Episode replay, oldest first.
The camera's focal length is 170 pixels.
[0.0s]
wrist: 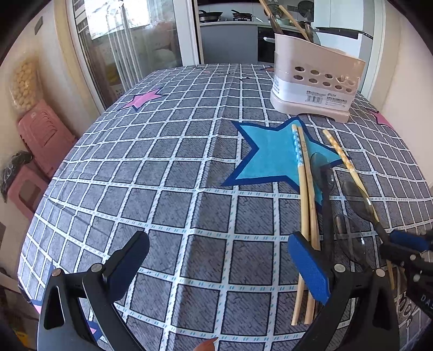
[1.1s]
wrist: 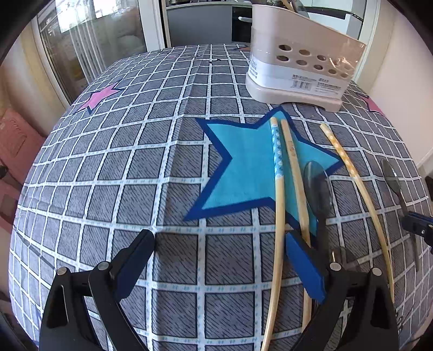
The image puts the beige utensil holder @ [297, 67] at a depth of 5.7 in.
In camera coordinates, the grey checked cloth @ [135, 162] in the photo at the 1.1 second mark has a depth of 5.8 in.
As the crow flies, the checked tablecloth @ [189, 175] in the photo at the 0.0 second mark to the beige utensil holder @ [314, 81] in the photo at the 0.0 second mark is 9.0 in.
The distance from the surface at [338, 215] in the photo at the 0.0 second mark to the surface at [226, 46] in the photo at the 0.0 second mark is 80.2 in.
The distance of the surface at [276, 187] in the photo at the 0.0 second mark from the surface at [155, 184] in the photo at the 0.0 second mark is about 4.9 in.
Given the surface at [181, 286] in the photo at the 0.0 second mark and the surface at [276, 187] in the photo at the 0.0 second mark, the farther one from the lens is the surface at [276, 187] in the photo at the 0.0 second mark.
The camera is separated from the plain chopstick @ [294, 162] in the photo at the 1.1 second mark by 5.6 in.
